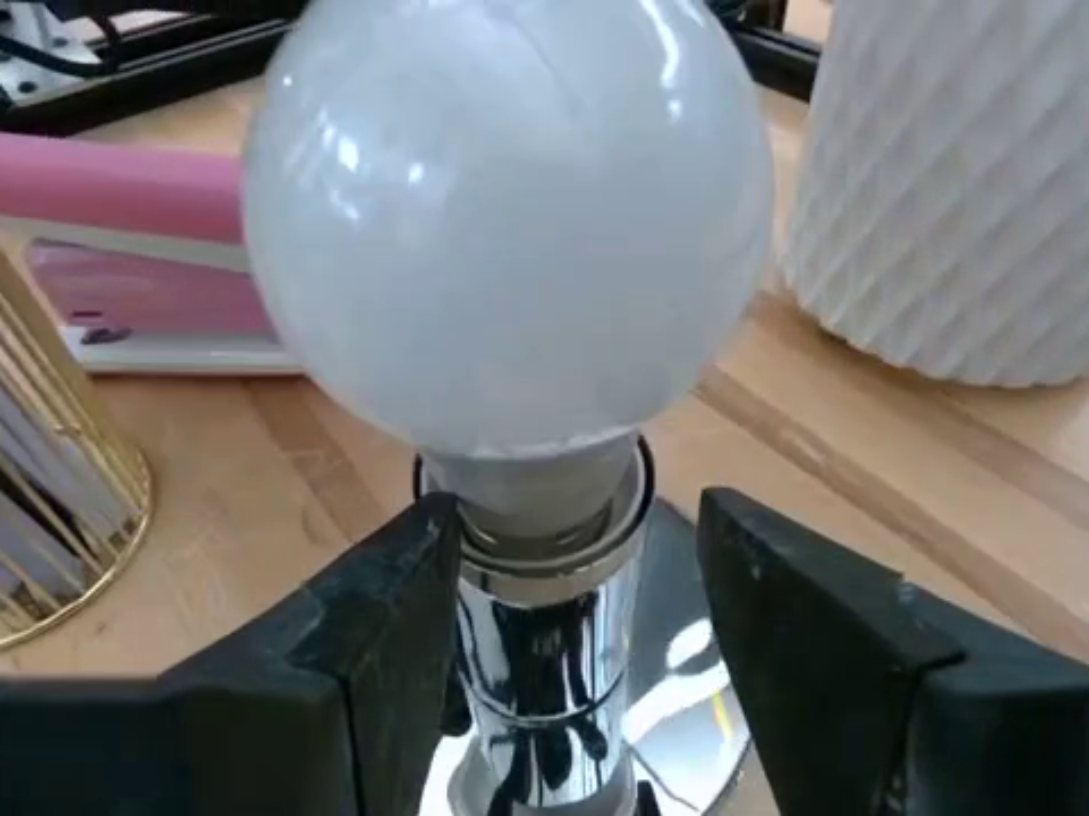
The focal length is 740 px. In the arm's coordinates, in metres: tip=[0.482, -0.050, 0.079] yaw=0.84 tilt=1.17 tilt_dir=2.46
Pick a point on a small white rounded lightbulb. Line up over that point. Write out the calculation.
Small white rounded lightbulb: pixel (509, 216)
Going straight down, the gripper lands at: (594, 527)
Gap right in the picture ≈ -0.006 m
Gap up in the picture ≈ -0.012 m, after correcting for the viewing angle (in raw pixels, the point is above the landing spot)
Picture right, in the arm's axes = (cos(yaw), sin(yaw)) = (cos(0.84), sin(0.84)) = (0.667, 0.745)
Picture up, in the arm's axes = (-sin(yaw), cos(yaw)) = (-0.745, 0.667)
Move = gap right * picture right + gap up * picture up = -0.006 * (0.667, 0.745) + (-0.012) * (-0.745, 0.667) = (0.005, -0.012) m
Goal = tip + move = (0.482, -0.050) + (0.005, -0.012) = (0.487, -0.062) m
Distance to move = sqrt(0.005^2 + (-0.012)^2) = 0.013 m
Lined up already (within 0.02 m)? 0.013 < 0.02, so yes
